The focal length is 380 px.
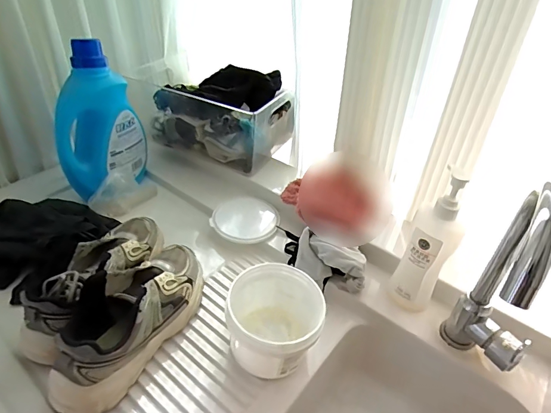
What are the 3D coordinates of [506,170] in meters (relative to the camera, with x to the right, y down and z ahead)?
(0.343, -0.053, 0.565)

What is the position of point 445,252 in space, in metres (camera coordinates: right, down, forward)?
(0.225, 0.061, 0.502)

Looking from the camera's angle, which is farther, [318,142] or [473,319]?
[318,142]

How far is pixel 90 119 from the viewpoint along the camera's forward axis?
701 mm

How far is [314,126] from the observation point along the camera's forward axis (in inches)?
30.28

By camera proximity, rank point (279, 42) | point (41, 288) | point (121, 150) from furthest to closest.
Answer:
point (279, 42) → point (121, 150) → point (41, 288)

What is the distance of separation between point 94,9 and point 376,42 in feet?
1.88

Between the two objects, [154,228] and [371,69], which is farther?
[154,228]

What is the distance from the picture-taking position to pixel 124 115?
28.50 inches

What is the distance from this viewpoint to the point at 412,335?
0.57m

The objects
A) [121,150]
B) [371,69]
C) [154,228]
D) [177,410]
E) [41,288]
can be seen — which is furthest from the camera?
[121,150]

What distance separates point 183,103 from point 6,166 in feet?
1.26

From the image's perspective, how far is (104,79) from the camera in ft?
2.28

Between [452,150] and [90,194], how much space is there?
651mm

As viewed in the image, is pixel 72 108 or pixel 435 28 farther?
pixel 72 108

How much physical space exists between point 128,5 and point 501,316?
92.8cm

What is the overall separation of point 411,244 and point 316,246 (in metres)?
0.15

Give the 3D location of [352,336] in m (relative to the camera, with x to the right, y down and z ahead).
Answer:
(0.122, 0.204, 0.599)

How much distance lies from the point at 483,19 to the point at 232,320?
0.47m

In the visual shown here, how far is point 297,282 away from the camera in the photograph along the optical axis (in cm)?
53.3

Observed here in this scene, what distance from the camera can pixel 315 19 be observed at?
0.64m

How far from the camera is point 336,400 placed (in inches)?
23.49

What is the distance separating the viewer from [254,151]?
737 mm
